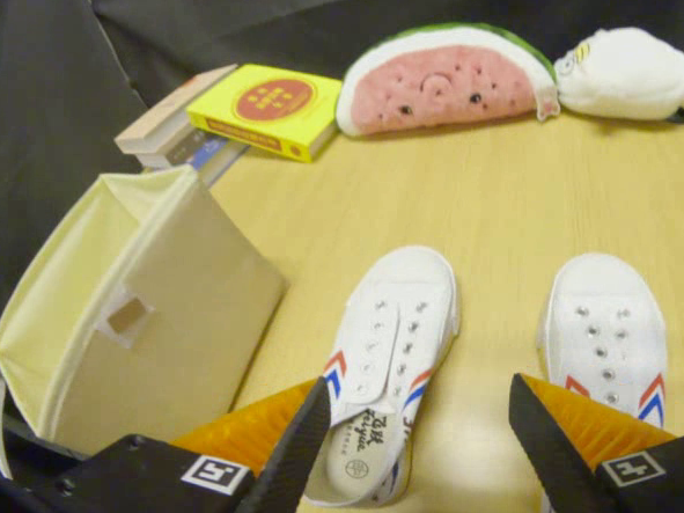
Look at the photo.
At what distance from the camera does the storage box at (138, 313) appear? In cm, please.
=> Around 22.1 cm.
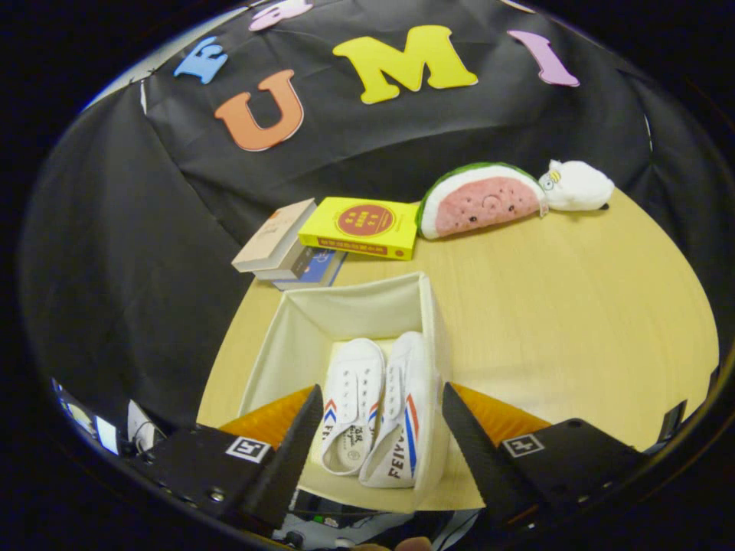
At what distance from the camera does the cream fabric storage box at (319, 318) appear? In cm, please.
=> Around 34.4 cm.
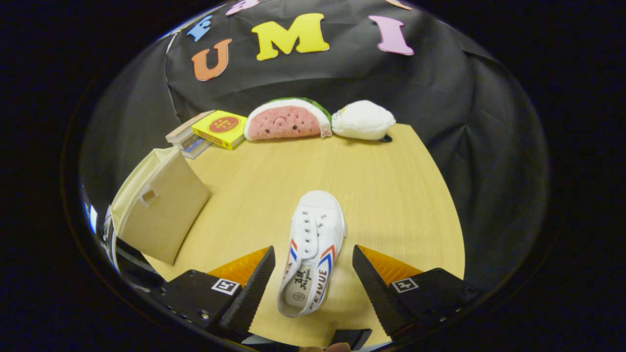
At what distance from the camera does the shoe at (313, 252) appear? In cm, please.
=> Around 17.6 cm.
